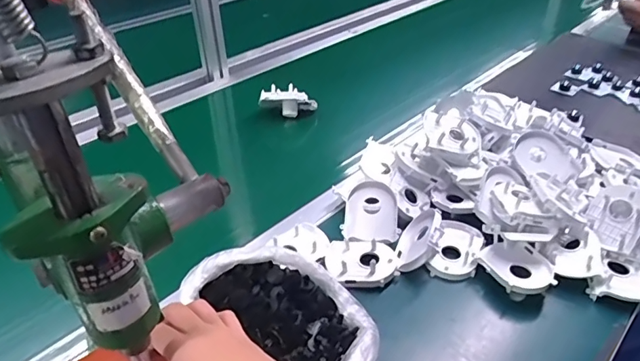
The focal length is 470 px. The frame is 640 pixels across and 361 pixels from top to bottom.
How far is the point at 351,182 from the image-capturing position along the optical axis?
2.101 ft

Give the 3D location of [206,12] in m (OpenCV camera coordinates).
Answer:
(-0.215, -0.317, 0.885)

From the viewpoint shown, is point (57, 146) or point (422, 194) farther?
point (422, 194)

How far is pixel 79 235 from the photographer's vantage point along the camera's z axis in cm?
23.8

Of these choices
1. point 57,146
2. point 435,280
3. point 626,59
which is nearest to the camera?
point 57,146

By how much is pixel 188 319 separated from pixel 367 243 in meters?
0.248

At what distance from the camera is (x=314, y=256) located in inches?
22.49

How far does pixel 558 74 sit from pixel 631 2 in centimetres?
22.5

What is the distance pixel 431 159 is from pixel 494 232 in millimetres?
142

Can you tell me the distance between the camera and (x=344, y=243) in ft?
1.869

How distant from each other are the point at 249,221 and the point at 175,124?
0.969 feet

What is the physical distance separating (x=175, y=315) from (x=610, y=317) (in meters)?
0.441

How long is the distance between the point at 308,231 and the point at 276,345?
166mm

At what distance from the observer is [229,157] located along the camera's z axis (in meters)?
1.080

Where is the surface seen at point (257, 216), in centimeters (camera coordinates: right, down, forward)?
(-15.3, 9.0, 115.7)

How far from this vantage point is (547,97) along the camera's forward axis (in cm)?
89.9

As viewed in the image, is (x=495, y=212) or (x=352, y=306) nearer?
(x=352, y=306)

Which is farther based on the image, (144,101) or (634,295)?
(634,295)

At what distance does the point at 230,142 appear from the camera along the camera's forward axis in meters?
1.064

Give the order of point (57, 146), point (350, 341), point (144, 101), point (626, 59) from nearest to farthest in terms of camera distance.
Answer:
point (57, 146), point (144, 101), point (350, 341), point (626, 59)

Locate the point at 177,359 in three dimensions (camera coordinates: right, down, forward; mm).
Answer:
(-106, 134, 350)

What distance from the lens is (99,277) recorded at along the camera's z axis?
0.255 m

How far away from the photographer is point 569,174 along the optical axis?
596 mm
